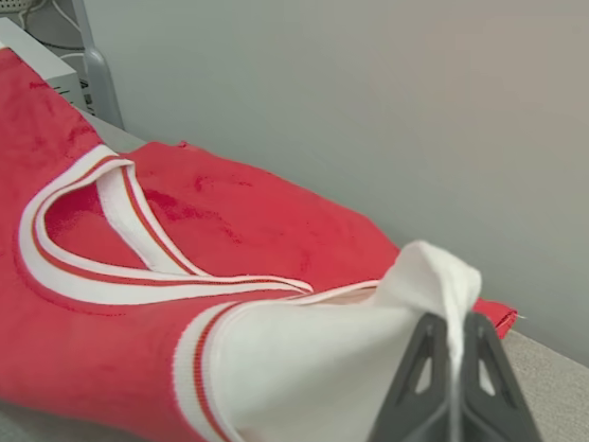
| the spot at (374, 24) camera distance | 47.3 centimeters |
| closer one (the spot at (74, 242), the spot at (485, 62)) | the spot at (74, 242) |
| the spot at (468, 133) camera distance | 45.9 centimeters |
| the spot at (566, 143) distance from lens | 40.0 centimeters |
